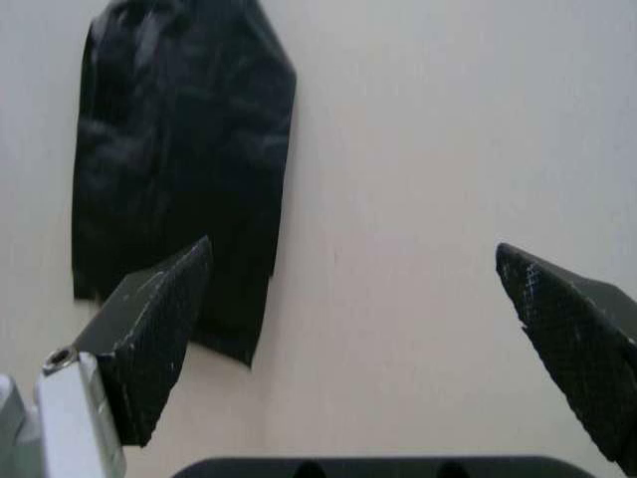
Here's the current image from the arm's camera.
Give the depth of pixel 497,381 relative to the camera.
Around 18.4 inches.

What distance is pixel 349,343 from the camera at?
Around 19.1 inches.

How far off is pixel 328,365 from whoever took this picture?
Around 19.4 inches.

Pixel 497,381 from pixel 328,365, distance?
Around 9.7 inches.

